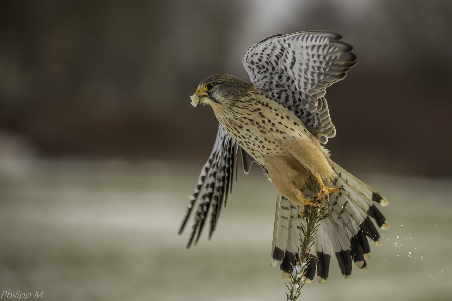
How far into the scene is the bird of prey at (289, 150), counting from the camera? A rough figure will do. 0.46 metres
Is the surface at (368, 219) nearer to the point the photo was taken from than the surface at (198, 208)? yes
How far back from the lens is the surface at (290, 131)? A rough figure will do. 0.46 metres
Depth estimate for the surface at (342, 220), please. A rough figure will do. 0.50 metres
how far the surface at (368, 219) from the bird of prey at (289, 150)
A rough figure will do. 0.15 metres
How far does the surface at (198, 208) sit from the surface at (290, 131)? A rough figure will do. 0.21 metres
